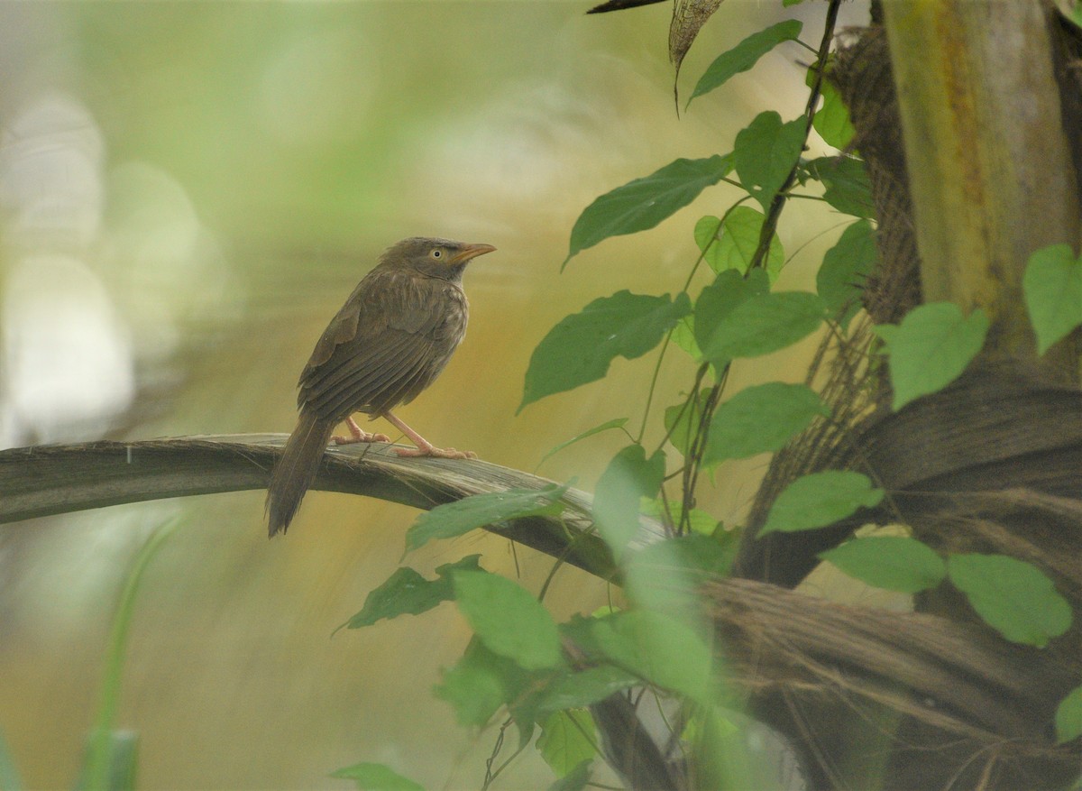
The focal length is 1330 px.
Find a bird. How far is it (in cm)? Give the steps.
Pixel: (377, 362)
Edge pixels: (269, 530), (456, 243)
Size in pixels = sqrt((456 - 269)**2 + (530 - 243)**2) = 343 px
Real size ~ 22.7 cm
Depth = focal length * real size / size in pixels = 1330 * 22.7 / 343 = 88.0 cm
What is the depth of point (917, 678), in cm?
58.1
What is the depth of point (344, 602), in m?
0.885
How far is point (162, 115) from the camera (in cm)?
92.1
